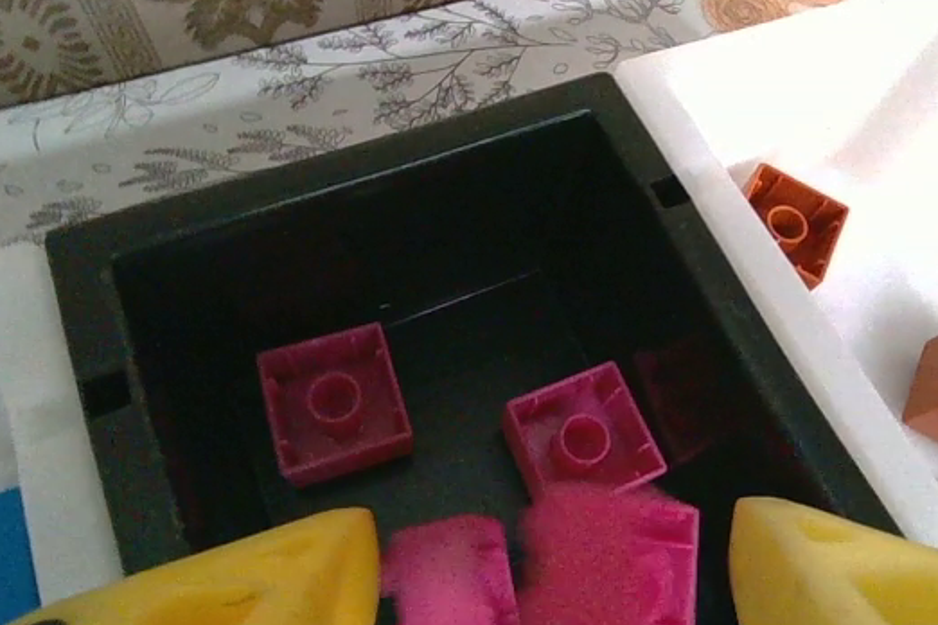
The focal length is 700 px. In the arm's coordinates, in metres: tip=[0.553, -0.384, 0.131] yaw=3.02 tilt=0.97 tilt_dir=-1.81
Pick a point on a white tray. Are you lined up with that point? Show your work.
White tray: at (895, 121)
Going straight down, the gripper lands at: (506, 588)
Gap right in the image ≈ 0.125 m
Gap up in the image ≈ 0.139 m
Image right, in the arm's axes = (cos(yaw), sin(yaw)) = (cos(3.02), sin(3.02)) = (-0.993, 0.121)
Image up, in the arm's axes = (-sin(yaw), cos(yaw)) = (-0.121, -0.993)
Move = gap right · image right + gap up · image up = 0.125 · (-0.993, 0.121) + 0.139 · (-0.121, -0.993) = (-0.141, -0.123) m
Target = tip + move = (0.553, -0.384) + (-0.141, -0.123) = (0.412, -0.507) m
Distance to move = √((-0.141)² + (-0.123)²) = 0.187 m
Lined up (within 0.02 m)? 0.187 ≥ 0.02, so no
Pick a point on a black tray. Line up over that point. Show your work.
Black tray: at (554, 139)
Going straight down, the gripper lands at: (506, 588)
Gap right in the image ≈ 0.005 m
Gap up in the image ≈ 0.089 m
Image right, in the arm's axes = (cos(yaw), sin(yaw)) = (cos(3.02), sin(3.02)) = (-0.993, 0.121)
Image up, in the arm's axes = (-sin(yaw), cos(yaw)) = (-0.121, -0.993)
Move = gap right · image right + gap up · image up = 0.005 · (-0.993, 0.121) + 0.089 · (-0.121, -0.993) = (-0.016, -0.088) m
Target = tip + move = (0.553, -0.384) + (-0.016, -0.088) = (0.537, -0.472) m
Distance to move = √((-0.016)² + (-0.088)²) = 0.089 m
Already lined up (within 0.02 m)? 0.089 ≥ 0.02, so no
